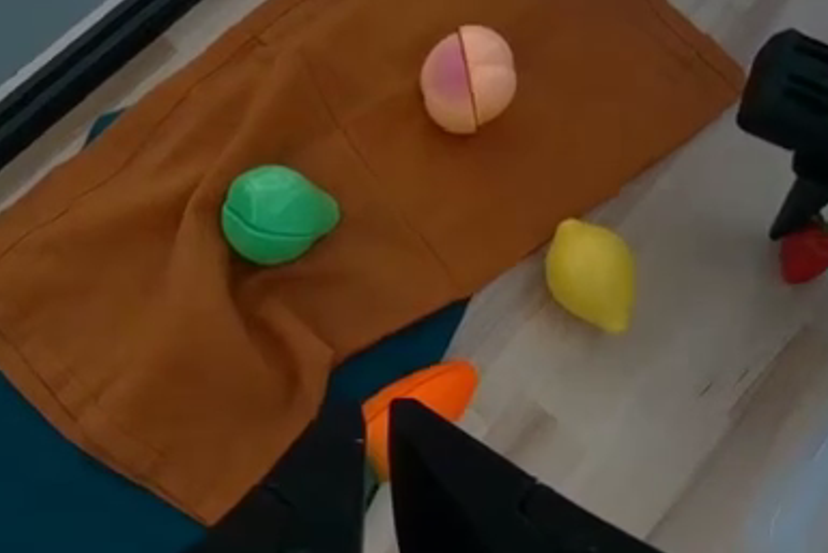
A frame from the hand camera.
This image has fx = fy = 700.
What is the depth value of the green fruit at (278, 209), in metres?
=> 0.342 metres
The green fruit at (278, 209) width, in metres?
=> 0.049 metres
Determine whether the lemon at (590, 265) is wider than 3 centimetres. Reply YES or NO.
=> YES
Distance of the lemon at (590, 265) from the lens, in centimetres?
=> 35.0 centimetres
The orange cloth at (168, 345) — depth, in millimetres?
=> 341 millimetres
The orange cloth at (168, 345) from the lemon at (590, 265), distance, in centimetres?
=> 21.4 centimetres
